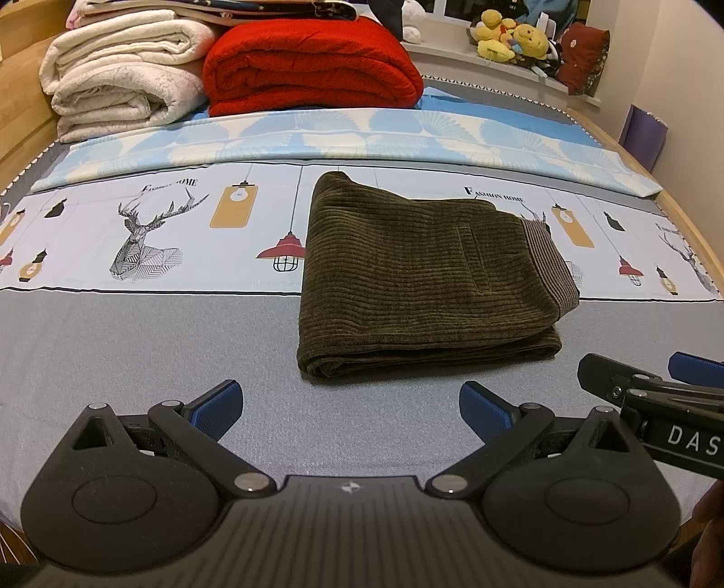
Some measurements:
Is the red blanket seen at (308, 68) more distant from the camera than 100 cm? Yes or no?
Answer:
No.
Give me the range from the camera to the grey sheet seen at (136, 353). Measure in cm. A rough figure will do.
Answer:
33 cm.
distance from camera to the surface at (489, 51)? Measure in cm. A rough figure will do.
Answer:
101 cm.
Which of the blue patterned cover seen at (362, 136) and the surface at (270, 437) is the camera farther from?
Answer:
The blue patterned cover seen at (362, 136).
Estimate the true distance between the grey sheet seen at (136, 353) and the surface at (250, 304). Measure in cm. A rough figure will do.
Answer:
15 cm.
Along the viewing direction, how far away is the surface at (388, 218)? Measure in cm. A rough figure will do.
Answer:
40 cm.
